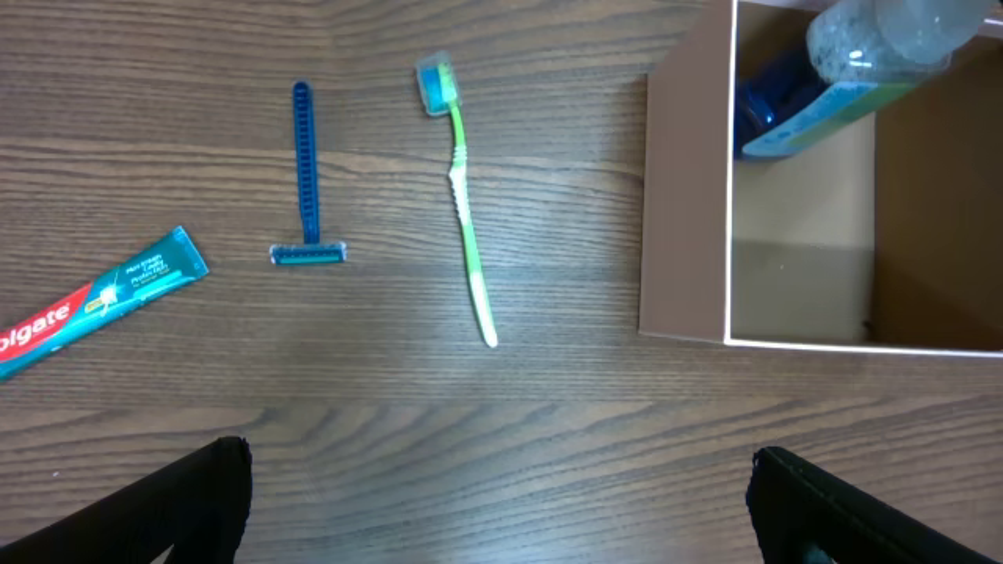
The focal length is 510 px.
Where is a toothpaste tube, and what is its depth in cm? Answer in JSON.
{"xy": [165, 267], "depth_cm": 29.5}
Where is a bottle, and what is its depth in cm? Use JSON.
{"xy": [879, 44], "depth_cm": 24.0}
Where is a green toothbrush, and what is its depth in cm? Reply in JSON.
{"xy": [436, 80], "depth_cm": 32.3}
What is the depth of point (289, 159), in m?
0.319
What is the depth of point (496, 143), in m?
0.339
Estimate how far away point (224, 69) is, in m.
0.316
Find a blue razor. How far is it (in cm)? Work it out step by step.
Position in the image: (311, 253)
Opposite edges: (307, 83), (307, 263)
Size in pixels = 263 - 83 = 180 px
Real size ≈ 11.3 cm
Distance from the camera = focal length · real size / size in pixels = 510 · 11.3 / 180 = 32.0 cm
